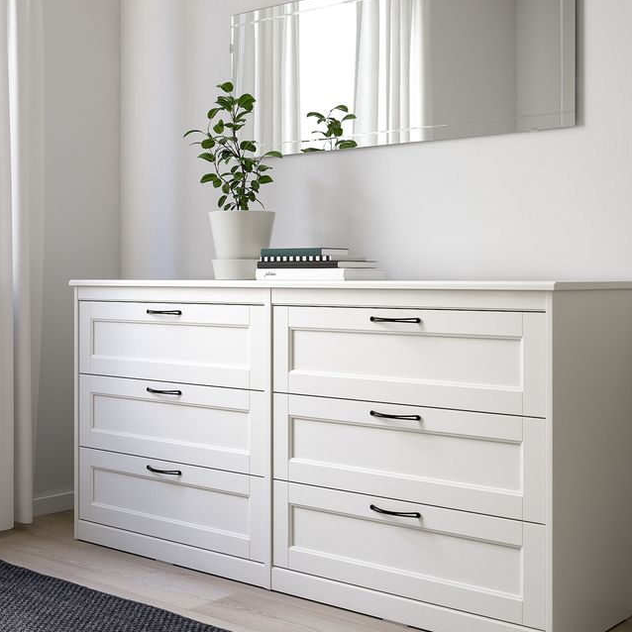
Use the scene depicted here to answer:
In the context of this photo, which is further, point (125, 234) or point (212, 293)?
point (125, 234)

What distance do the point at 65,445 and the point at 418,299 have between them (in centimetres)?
184

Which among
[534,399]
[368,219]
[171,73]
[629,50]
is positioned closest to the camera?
[534,399]

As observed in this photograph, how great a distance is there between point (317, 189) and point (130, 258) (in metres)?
0.97

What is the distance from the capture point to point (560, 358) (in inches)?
78.4

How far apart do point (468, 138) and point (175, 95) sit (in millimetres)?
1288

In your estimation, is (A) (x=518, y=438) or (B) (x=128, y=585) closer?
(A) (x=518, y=438)

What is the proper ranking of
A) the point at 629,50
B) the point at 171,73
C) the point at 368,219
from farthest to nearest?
the point at 171,73 > the point at 368,219 > the point at 629,50

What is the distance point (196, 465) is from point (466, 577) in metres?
0.91

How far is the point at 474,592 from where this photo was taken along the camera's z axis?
6.90 feet

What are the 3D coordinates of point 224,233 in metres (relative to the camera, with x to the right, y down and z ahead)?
(-0.29, -0.26, 2.89)

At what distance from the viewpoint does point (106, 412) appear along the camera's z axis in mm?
2941

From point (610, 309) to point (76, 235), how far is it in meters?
2.10

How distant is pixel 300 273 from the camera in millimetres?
2561

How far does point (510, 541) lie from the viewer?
2.04m

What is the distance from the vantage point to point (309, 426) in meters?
2.42

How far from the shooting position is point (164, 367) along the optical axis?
276 cm

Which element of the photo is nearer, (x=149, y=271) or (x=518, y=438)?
(x=518, y=438)

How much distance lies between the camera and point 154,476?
110 inches

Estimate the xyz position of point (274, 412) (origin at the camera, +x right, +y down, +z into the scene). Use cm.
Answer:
(-11, 26, 249)

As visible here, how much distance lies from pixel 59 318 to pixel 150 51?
3.55 ft

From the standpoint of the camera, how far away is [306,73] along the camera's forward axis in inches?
119

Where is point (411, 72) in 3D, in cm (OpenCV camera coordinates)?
(29, -73, 276)
